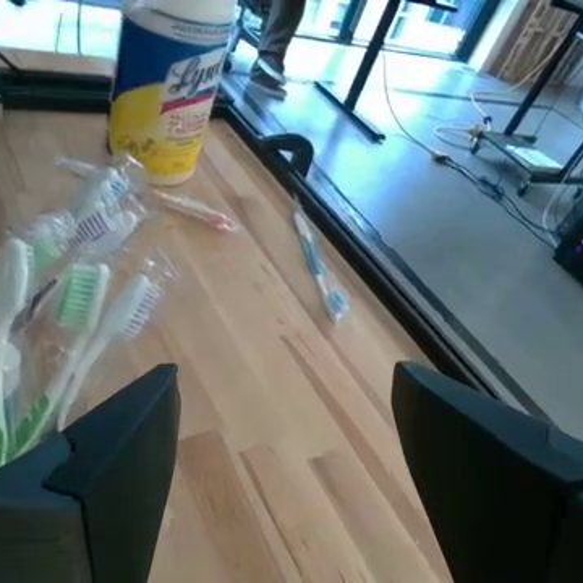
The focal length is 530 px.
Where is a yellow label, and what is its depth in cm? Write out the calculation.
Location: (178, 83)
Opposite edges: (113, 88), (211, 104)
Apparent size = sqrt((211 - 113)**2 + (104 - 88)**2) = 99 px
Actual size ~ 9.9 cm
Distance = focal length * actual size / apparent size = 530 * 9.9 / 99 = 53.0 cm
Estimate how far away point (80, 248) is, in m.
0.240
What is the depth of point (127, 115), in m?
0.534
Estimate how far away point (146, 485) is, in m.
0.080
